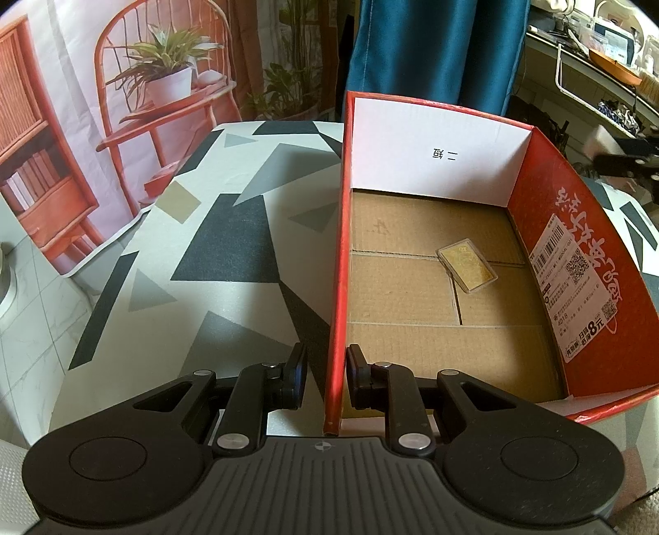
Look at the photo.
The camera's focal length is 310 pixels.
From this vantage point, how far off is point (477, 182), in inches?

~12.9 inches

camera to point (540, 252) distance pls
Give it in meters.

~0.275 meters

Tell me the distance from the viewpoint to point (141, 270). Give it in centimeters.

~29.6 centimeters

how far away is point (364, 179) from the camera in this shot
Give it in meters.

~0.341 meters

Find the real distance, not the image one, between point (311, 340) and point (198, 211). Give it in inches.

~8.8 inches

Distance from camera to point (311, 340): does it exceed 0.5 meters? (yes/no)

no

